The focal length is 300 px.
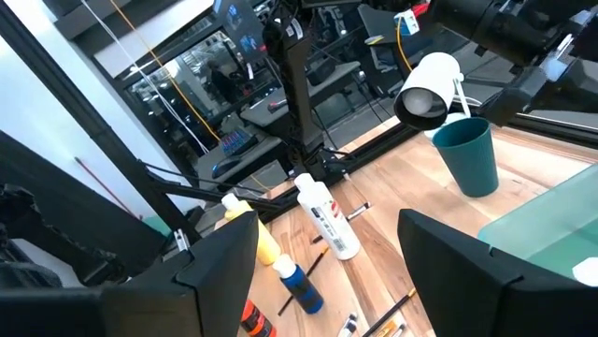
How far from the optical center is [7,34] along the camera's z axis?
55.1 cm

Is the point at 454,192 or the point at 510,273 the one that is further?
the point at 454,192

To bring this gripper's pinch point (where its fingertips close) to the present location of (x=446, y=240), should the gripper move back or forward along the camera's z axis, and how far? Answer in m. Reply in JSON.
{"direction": "back", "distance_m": 0.031}

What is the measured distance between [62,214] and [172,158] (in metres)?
1.39

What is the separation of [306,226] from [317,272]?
157 mm

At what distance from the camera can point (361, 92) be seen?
372.7 cm

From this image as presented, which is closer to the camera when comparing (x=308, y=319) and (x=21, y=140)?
(x=308, y=319)

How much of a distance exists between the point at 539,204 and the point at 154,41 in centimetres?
396.3

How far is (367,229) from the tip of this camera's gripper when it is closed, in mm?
463

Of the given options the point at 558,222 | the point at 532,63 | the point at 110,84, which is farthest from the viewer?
the point at 110,84

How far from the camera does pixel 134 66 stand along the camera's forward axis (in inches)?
134.89

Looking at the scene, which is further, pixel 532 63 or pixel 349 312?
pixel 349 312

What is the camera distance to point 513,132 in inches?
22.33

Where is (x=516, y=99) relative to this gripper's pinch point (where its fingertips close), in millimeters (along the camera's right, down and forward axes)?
(171, -77, 148)

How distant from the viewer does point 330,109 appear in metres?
3.73

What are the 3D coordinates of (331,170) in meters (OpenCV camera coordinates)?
(0.067, 0.007, 0.764)

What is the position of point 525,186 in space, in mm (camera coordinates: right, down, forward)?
(328, 28, 445)

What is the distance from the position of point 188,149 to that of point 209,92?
74.1 cm

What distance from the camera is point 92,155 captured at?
124.44 inches

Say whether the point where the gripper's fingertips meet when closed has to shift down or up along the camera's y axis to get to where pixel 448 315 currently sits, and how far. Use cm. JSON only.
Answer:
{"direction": "down", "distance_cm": 1.9}

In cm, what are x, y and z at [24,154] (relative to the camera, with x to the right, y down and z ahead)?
(-244.1, -11.3, 260.2)

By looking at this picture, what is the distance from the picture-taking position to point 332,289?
1.550ft

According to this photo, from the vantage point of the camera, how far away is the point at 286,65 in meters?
0.55

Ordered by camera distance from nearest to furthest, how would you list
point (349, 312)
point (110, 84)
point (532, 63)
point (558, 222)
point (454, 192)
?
point (532, 63) → point (558, 222) → point (349, 312) → point (454, 192) → point (110, 84)

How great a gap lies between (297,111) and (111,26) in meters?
3.67

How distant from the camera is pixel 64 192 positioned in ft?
8.57

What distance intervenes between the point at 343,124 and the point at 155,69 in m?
2.32
